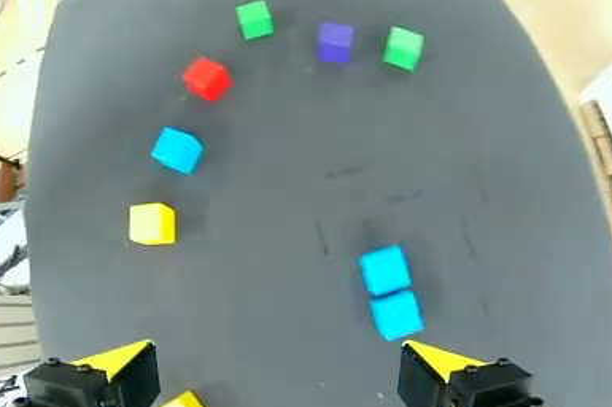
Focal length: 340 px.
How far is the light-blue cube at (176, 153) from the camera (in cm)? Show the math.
Actual size ≈ 3.4 cm
Edges: (170, 167), (187, 132)
Size in pixels = √((187 − 170)² + (167 − 132)²) = 39 px
Distance from the camera = focal length × actual size ÷ size in pixels = 340 × 3.4 ÷ 39 = 29.6 cm
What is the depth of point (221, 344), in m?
0.278
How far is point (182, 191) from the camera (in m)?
0.305
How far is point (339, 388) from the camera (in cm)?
26.4
